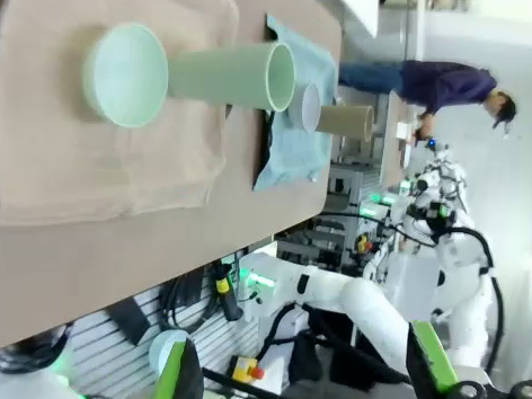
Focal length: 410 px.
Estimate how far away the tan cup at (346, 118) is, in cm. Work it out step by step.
Real size ~ 7.4 cm
Endpoints: (343, 135), (349, 106)
Size in pixels = sqrt((349 - 343)**2 + (135 - 106)**2) = 30 px
Distance from the camera = focal length * real size / size in pixels = 410 * 7.4 / 30 = 101.1 cm
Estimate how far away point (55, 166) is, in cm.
43.6
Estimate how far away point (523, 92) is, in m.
4.275
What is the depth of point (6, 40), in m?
0.333
